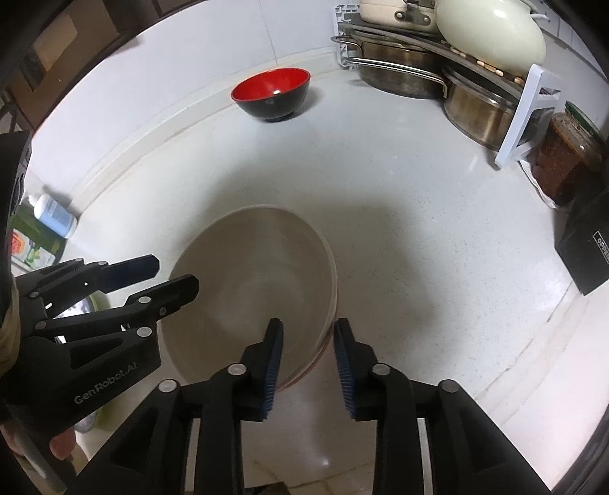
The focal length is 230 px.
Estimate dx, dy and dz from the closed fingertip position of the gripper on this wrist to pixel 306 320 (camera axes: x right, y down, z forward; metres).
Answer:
(-0.002, 0.004, 0.035)

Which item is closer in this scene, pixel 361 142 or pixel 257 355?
pixel 257 355

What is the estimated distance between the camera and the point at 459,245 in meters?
0.19

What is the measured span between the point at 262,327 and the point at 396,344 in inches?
4.19

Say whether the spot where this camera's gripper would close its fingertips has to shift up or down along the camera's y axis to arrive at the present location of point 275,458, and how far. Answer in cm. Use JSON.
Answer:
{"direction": "down", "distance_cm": 12.8}

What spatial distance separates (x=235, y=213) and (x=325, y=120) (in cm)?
23.4

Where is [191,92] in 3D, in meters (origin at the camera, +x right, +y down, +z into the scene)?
(-0.224, -0.328, 0.323)

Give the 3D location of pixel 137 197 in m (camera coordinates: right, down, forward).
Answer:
(-0.289, -0.111, 0.311)

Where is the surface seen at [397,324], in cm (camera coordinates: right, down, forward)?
(7.3, 5.0, 17.7)

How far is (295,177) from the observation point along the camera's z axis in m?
0.26

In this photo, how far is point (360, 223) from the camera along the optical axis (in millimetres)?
220

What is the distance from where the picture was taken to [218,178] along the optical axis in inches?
11.09

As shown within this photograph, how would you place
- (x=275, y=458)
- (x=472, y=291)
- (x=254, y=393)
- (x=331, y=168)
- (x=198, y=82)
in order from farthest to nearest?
(x=198, y=82)
(x=331, y=168)
(x=472, y=291)
(x=275, y=458)
(x=254, y=393)

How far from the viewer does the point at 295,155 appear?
0.28m

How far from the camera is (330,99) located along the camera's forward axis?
1.076ft

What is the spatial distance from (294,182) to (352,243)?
4.00 inches

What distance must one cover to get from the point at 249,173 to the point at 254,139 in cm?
7.6

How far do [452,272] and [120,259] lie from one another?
1.346 feet

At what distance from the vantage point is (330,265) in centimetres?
13.2

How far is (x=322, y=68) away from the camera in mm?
375

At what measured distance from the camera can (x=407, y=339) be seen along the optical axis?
0.17 metres

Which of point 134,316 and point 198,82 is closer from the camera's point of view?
point 134,316

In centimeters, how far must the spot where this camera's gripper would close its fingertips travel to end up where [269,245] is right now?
7.5

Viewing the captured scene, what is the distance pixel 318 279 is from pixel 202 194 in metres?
0.21

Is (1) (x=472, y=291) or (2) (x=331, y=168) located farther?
(2) (x=331, y=168)

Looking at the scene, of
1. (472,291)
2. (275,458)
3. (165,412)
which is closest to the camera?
(165,412)

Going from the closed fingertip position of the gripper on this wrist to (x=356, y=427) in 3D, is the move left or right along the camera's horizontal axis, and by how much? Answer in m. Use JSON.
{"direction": "right", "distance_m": 0.037}
